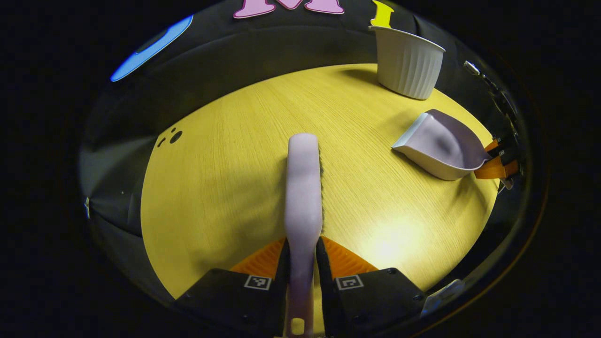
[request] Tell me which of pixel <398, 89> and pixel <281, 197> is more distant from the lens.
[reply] pixel <398, 89>
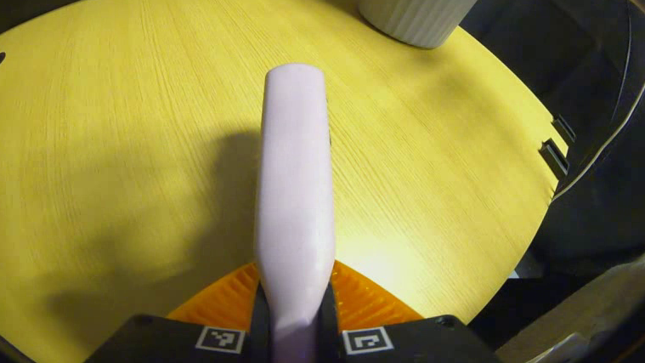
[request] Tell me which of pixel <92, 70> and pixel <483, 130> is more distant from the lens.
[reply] pixel <483, 130>
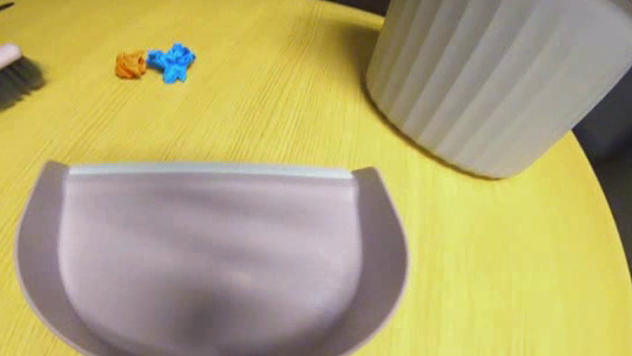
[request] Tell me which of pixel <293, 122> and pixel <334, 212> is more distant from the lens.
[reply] pixel <293, 122>
